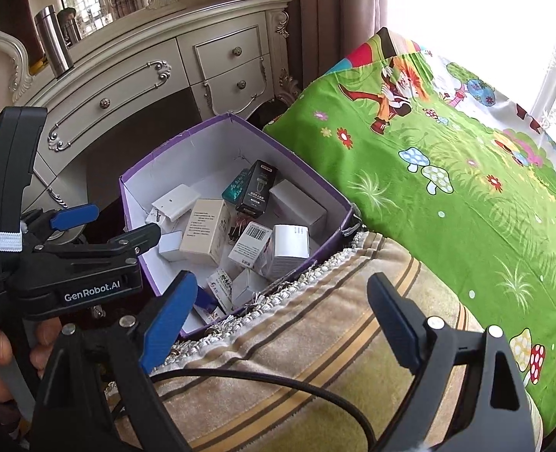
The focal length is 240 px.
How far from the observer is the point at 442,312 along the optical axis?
148 millimetres

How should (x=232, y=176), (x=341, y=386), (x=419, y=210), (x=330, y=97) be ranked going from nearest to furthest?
(x=341, y=386), (x=419, y=210), (x=330, y=97), (x=232, y=176)

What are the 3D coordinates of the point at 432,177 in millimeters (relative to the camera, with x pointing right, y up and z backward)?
(226, 67, -286)

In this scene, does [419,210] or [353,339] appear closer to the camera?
[353,339]

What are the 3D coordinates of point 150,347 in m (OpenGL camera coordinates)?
(-0.044, -0.043, -0.066)

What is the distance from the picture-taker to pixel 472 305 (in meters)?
0.19

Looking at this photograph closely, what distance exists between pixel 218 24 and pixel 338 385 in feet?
2.27

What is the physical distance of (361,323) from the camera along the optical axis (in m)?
0.14

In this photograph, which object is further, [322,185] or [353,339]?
[322,185]

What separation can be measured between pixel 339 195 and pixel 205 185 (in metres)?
0.29

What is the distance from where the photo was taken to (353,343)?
127 mm

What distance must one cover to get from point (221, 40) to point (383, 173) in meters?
0.53

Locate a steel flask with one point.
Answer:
(55, 40)

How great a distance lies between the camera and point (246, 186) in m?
0.36

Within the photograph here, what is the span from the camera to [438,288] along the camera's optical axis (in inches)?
6.77

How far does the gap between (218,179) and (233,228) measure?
5.50 inches

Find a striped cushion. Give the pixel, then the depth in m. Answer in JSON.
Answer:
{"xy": [317, 352], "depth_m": 0.125}

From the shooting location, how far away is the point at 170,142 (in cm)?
37.2

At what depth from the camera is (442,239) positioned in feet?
0.78

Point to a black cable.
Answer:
(279, 383)

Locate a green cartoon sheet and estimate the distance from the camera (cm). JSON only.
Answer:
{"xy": [452, 183], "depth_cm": 27.8}
